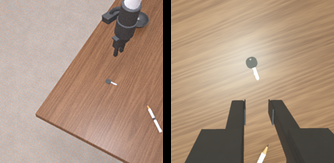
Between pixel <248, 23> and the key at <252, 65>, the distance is 8.9 centimetres.
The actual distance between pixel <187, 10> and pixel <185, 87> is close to 16.2 centimetres.
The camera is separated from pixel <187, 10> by 34.4 centimetres.
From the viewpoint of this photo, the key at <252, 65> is 36.3 centimetres away.
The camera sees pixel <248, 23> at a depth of 35.1 centimetres.
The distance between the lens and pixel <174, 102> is 37.6 centimetres.
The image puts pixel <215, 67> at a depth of 36.5 centimetres.
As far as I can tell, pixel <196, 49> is 35.7 centimetres from the camera.
